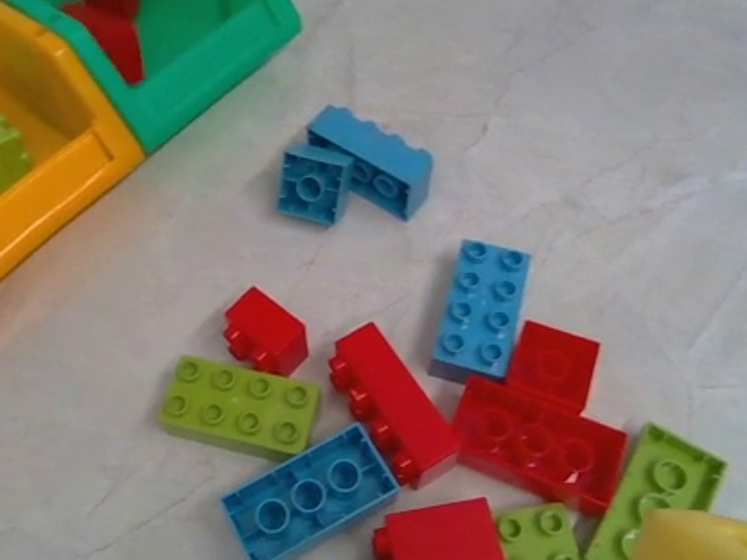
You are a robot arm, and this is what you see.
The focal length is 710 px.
1. Considering the lime brick at (218, 404) and the long blue brick at (489, 280), which is closer to the gripper's fingertip position?
A. the long blue brick
B. the lime brick
B
2. In which horizontal direction in the image must the hollow blue lego at (338, 481) be moved to line up with the gripper?
A. right
B. left
B
3. Is 40 centimetres forward too short, in the sense that the gripper's fingertips would stop short of the hollow blue lego at (338, 481)?
A. Yes
B. No
B
4. In the image, should the long blue brick at (489, 280) move up or down to reach the hollow blue lego at (338, 481)?
A. up
B. down
B
